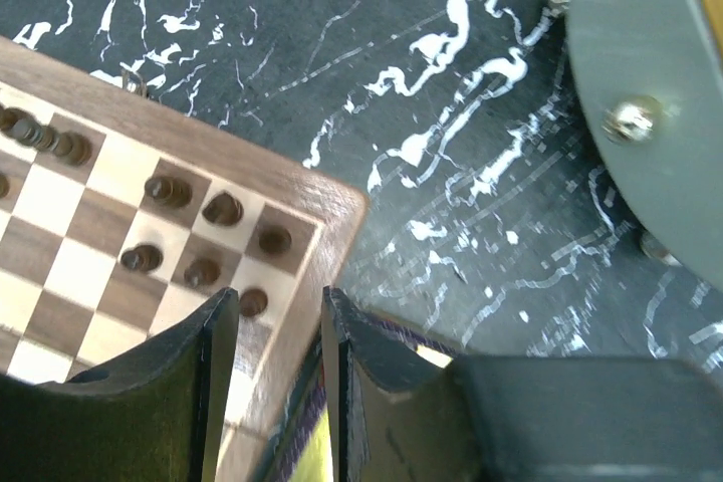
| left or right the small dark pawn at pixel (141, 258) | left |
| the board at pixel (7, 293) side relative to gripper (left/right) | left |
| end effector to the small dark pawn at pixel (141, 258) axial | 0.048 meters |
